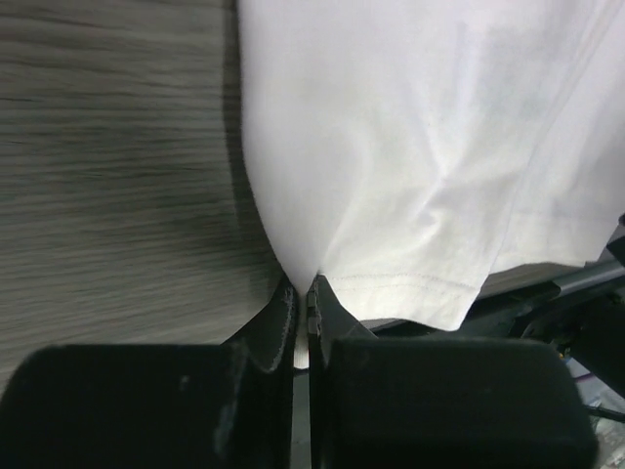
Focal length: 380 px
<question>Check whether the distance from the camera to the pinched cloth near (312, 265) is below 10 inches. True or false?</question>
<answer>True.</answer>
<question>Compare the depth of the spot at (429, 166) and the spot at (197, 171); which is closer to the camera? Reply in plain English.</question>
<answer>Weighing the spot at (429, 166) against the spot at (197, 171) for camera distance, the nearer is the spot at (197, 171).</answer>
<question>Could you check which is nearer to the camera, the spot at (397, 174) or the spot at (306, 98)? Reply in plain English.</question>
<answer>Of the two, the spot at (397, 174) and the spot at (306, 98), the one nearest the camera is the spot at (306, 98).</answer>
<question>Which is at a greater distance from the camera, the spot at (358, 21) or the spot at (403, 298)? Reply in plain English.</question>
<answer>Of the spot at (358, 21) and the spot at (403, 298), the camera is farther from the spot at (403, 298).</answer>
<question>Please determine how far apart the spot at (403, 298) and the pinched cloth near (312, 265) are. I need it in inches. Reply in plain English.</question>
<answer>Measured in 3D, the distance from the spot at (403, 298) to the pinched cloth near (312, 265) is 2.4 inches.</answer>
<question>the depth at the spot at (323, 42) (inches)? Reply in plain English.</question>
<answer>The spot at (323, 42) lies at roughly 4.3 inches from the camera.</answer>
<question>What distance separates the spot at (358, 21) from the spot at (197, 171) (inches)? Reply in plain English.</question>
<answer>The direct distance between the spot at (358, 21) and the spot at (197, 171) works out to 2.5 inches.</answer>
<question>What distance separates the spot at (429, 166) from the spot at (323, 42) (inches)? Reply in plain English.</question>
<answer>distance from the spot at (429, 166) to the spot at (323, 42) is roughly 2.6 inches</answer>
